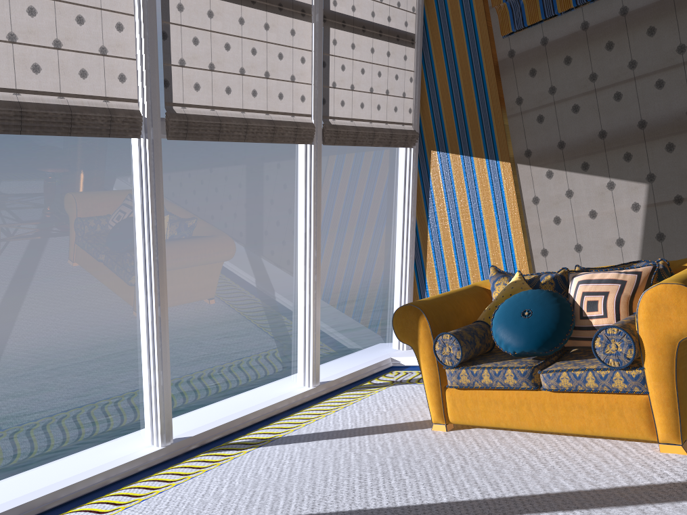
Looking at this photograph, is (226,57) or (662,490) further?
(226,57)

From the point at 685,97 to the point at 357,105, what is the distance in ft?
8.55

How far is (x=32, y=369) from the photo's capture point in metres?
22.9

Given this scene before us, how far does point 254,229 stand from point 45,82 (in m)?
25.1

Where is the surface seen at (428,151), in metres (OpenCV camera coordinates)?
(0.85, -1.07, 6.02)

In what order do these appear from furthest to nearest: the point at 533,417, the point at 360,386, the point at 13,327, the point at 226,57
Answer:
the point at 13,327, the point at 360,386, the point at 226,57, the point at 533,417

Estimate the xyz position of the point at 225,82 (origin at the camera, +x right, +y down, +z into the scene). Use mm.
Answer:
(-837, -1233, 4275)

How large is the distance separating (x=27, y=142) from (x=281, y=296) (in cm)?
1246

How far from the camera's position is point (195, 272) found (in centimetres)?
2691

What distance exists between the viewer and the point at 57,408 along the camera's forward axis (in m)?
23.5

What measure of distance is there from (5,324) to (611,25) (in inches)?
915

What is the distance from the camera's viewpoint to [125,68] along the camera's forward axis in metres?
3.72

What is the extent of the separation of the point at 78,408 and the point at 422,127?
2251 cm

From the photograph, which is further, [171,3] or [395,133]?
[395,133]

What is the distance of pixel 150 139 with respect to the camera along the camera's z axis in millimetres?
3884

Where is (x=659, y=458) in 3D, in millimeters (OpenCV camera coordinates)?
(1488, 946, 2784)

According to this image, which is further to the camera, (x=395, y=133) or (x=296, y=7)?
(x=395, y=133)

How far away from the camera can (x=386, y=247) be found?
31430 mm

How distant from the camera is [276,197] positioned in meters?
29.0

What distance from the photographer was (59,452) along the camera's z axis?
2365 centimetres

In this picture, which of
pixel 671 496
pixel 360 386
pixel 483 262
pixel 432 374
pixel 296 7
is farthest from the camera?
pixel 483 262

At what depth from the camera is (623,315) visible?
10.4ft

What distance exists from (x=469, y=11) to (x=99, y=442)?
24.2 metres
